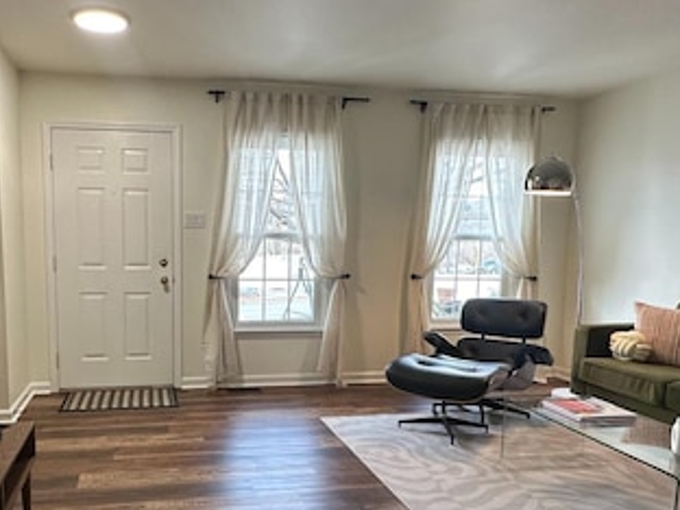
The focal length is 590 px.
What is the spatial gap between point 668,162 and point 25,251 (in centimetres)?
474

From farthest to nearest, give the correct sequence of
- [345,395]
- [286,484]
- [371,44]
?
[345,395] > [371,44] > [286,484]

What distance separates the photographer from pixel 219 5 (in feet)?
10.3

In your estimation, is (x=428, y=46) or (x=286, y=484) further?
(x=428, y=46)

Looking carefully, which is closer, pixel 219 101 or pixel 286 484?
pixel 286 484

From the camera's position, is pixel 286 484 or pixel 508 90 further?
pixel 508 90

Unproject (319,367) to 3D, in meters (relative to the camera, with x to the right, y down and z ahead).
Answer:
(-0.20, 0.96, 4.89)

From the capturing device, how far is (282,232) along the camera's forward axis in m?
4.81

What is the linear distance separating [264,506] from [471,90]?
3.82m

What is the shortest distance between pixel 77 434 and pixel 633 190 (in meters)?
4.49

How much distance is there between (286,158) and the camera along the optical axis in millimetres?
4750

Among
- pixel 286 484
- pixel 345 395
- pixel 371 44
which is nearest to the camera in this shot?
pixel 286 484

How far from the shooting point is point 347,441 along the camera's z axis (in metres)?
3.51

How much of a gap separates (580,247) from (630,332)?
1.22 metres

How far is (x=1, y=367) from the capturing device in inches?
135

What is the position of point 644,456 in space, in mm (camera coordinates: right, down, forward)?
(1208, 842, 2587)

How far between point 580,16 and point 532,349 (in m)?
1.99

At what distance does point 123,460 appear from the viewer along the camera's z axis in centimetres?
295

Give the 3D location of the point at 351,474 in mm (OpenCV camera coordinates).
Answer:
(46, 1153, 3020)

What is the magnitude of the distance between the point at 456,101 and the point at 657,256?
75.0 inches

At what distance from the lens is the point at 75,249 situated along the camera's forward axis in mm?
4244

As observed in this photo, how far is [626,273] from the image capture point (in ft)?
16.8

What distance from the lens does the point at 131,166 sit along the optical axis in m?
4.36
